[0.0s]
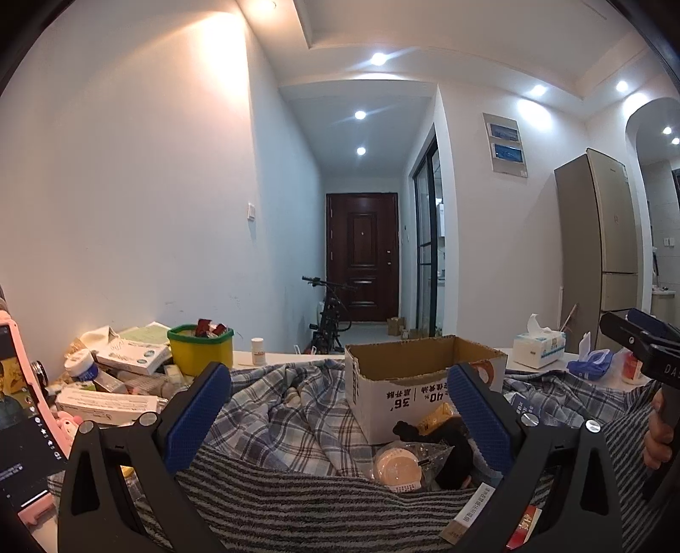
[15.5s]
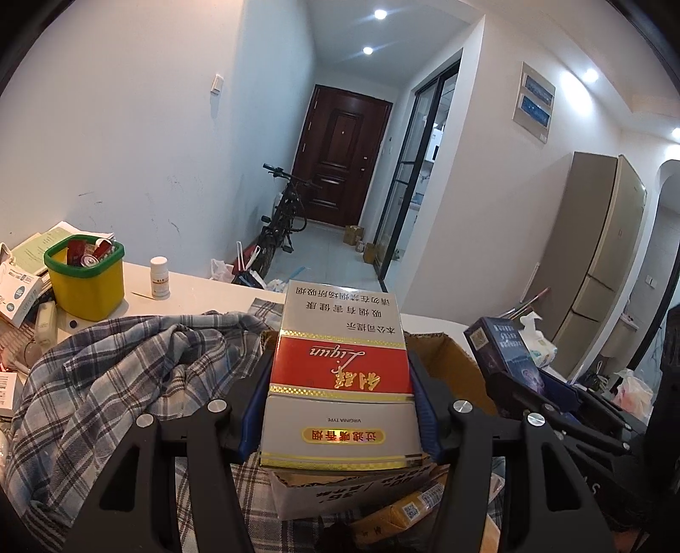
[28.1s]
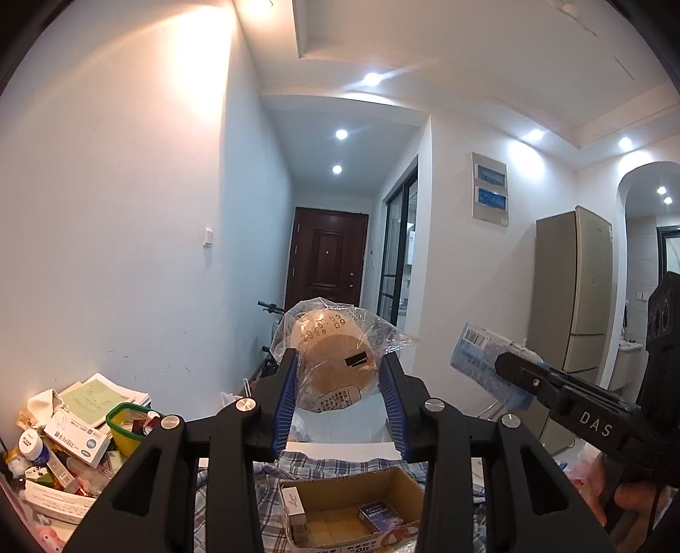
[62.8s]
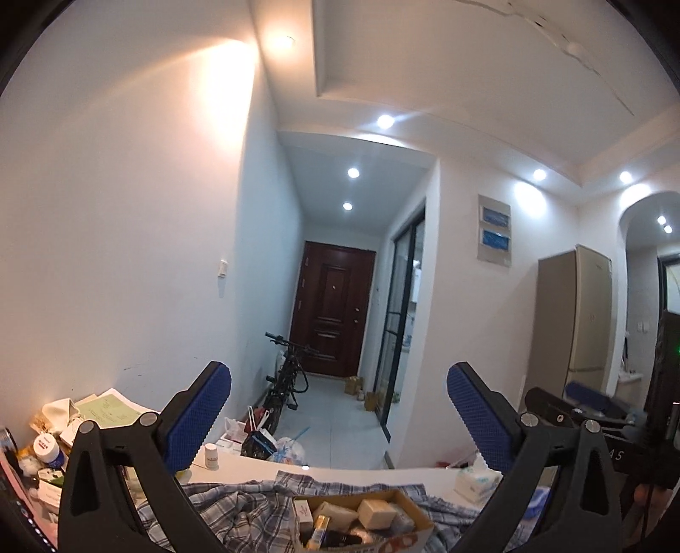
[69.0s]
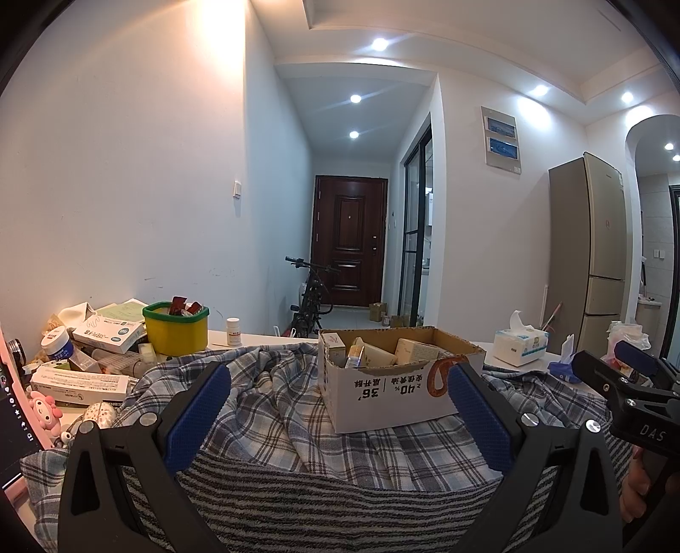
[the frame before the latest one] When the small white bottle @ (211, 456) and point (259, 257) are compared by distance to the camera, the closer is the small white bottle @ (211, 456).
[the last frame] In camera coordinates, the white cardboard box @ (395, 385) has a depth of 0.28 m.
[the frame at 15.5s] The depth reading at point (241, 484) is 0.16 m.
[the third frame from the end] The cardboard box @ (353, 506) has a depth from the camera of 0.34 m.
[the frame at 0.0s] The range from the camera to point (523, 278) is 1.51 m.
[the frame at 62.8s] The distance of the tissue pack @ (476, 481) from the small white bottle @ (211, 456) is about 0.64 m.
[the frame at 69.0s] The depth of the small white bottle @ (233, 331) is 0.55 m.
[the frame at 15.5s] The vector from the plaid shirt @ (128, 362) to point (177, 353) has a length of 0.06 m.
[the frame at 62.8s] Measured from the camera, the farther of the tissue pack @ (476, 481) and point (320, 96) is point (320, 96).
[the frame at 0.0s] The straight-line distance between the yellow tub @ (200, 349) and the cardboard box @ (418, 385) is 0.39 m.
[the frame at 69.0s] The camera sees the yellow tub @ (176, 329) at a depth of 0.42 m.
